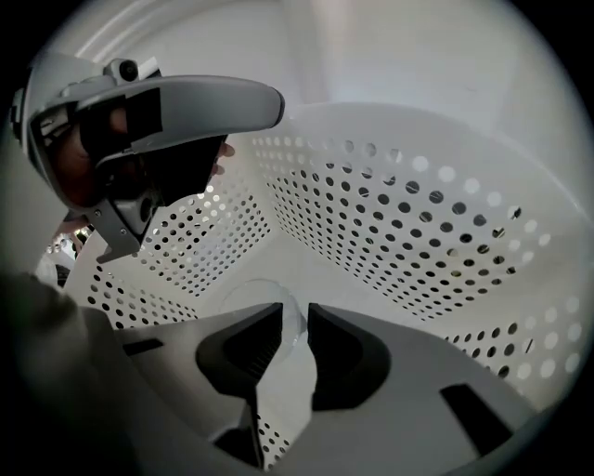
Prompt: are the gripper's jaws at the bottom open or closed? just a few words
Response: open slightly, with a narrow gap

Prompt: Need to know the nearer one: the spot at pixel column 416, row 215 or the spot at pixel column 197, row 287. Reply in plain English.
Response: Comparing the spot at pixel column 416, row 215 with the spot at pixel column 197, row 287, the nearer to the camera is the spot at pixel column 416, row 215.

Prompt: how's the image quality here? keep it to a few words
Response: a bit soft, with dark corners

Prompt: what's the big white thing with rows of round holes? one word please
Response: basket

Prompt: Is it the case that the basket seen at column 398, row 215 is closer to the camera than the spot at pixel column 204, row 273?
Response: yes

